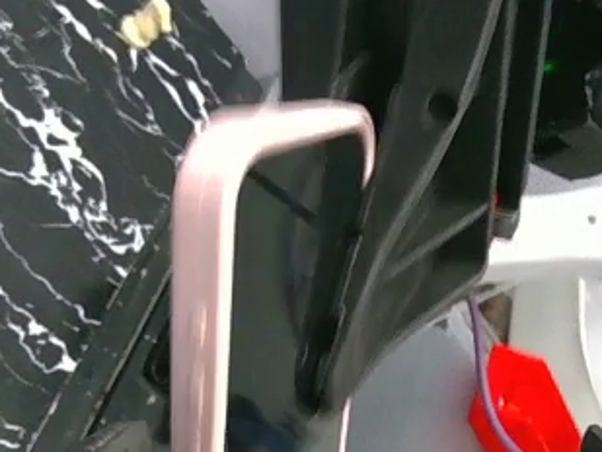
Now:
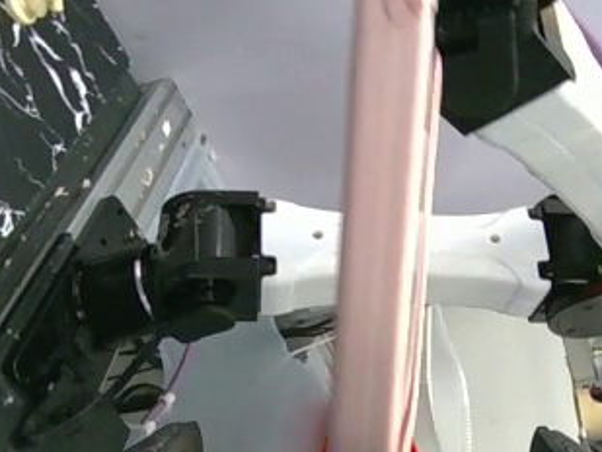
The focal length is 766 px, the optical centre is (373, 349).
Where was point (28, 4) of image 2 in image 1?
[140, 29]
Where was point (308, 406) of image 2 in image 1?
[451, 372]
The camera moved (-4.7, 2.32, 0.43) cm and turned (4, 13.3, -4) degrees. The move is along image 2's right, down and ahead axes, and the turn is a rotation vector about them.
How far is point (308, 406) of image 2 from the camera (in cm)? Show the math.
Same point in image 1: (451, 372)
Lens distortion: small
Without the rotation = (451, 372) rotated by (-4, -13.3, 4) degrees = (269, 425)
Parallax in x = 269 - 308 = -39 px
Pixels from centre = 269 - 373 = -104 px
Depth = (focal length * move right - pixels from centre * move ahead) / parallax = (766 * (-4.7) - (-104) * 0.43) / (-39) = (-3600.2 - (-44.72)) / (-39) = -3555.48 / (-39) = 91.2 cm
